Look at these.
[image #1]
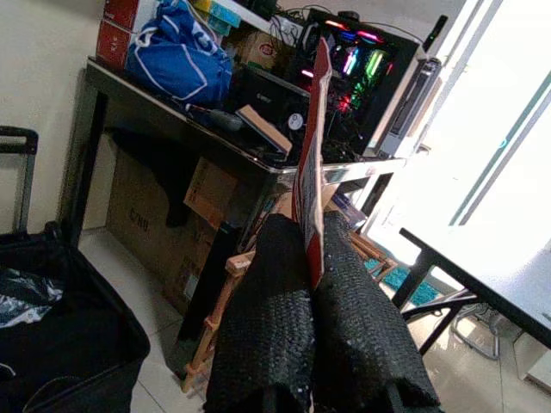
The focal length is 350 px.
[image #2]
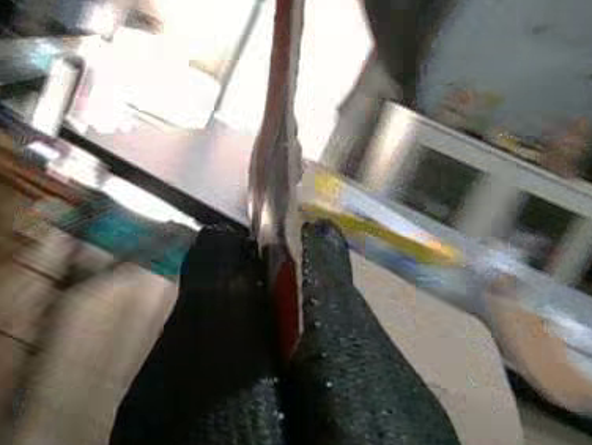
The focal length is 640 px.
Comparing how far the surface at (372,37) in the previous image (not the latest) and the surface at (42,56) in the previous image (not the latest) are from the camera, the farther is the surface at (372,37) in the previous image (not the latest).
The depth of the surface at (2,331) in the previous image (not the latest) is 27.9 in.
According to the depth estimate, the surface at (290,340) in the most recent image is 2.6 in from the camera.
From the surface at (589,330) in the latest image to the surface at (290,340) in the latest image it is 36.4 in.
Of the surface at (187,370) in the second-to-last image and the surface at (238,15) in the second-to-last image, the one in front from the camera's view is the surface at (187,370) in the second-to-last image.
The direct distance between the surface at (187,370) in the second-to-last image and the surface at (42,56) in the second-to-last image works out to 35.9 in.
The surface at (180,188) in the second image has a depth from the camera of 29.1 in.
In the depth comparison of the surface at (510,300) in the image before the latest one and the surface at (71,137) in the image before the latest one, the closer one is the surface at (510,300) in the image before the latest one.
